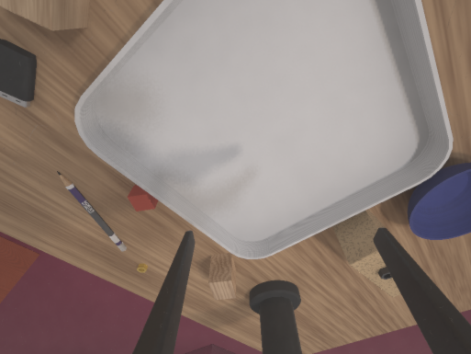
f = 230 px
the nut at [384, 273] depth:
0.239 metres
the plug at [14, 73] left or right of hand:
Left
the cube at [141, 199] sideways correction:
Left by 0.128 metres
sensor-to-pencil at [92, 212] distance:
0.267 metres
